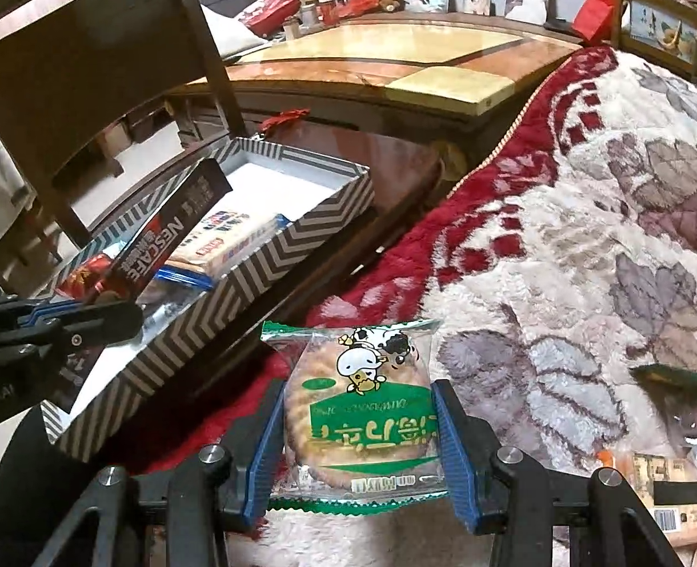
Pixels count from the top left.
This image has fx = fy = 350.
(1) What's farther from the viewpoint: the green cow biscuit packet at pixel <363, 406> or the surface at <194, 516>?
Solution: The green cow biscuit packet at pixel <363, 406> is further away.
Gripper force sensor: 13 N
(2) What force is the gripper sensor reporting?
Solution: 13 N
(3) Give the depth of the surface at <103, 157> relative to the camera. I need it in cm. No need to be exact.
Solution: Roughly 184 centimetres.
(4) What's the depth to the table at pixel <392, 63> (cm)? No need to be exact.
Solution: 60 centimetres, roughly.
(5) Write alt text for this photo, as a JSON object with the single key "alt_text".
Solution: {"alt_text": "Gripper jaws holding a green and clear biscuit packet over a patterned blanket, with a zigzag-patterned box of snacks to the left."}
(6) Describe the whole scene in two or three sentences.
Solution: A gripper with blue-lined jaws holds a clear and green packet with a round biscuit inside and a cartoon cow on it, above a bed or seat covered in a red and cream leaf-patterned blanket. To the left, another gripper holds a dark NESCAFE packet over a zigzag-patterned box containing other packaged items. A wooden table with a yellow and orange top stands in the background.
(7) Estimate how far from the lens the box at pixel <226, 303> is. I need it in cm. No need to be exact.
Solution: The depth is 23 centimetres.
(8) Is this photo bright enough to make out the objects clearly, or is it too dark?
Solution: Bright enough
